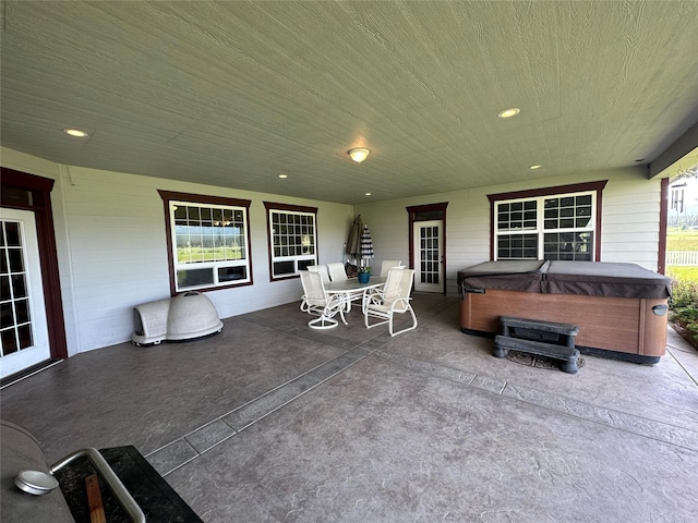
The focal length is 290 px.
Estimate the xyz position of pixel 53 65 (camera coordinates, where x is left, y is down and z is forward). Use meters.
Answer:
(1.93, -1.28, 1.89)

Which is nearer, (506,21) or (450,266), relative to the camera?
(506,21)

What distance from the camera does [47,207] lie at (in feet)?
12.5

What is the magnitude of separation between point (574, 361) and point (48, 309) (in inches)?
254

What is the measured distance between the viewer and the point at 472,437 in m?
2.17

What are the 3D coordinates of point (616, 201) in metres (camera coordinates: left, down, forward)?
(-4.86, -1.10, 5.25)

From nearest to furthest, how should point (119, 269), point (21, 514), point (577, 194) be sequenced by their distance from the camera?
point (21, 514) < point (119, 269) < point (577, 194)

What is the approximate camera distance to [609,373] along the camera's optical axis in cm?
310

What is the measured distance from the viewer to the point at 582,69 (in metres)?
2.12

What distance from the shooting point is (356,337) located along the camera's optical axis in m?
4.46

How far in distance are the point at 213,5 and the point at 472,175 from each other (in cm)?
502

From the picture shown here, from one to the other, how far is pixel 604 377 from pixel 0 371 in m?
6.62

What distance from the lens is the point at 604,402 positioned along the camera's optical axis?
2549 millimetres

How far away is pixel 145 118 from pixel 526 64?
3.23 m

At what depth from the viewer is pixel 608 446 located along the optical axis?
2.04 m

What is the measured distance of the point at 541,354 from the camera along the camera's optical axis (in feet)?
10.8

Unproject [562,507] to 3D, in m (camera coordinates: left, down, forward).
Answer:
(-1.18, 1.36, 1.60)

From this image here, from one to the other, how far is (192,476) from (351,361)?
1994 millimetres

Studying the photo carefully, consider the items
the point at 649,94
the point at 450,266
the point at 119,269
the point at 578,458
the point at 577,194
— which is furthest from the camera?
the point at 450,266

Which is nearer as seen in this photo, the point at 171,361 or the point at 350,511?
the point at 350,511

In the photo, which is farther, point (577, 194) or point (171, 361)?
point (577, 194)

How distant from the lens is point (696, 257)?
20.2 feet

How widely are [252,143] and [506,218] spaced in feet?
17.9
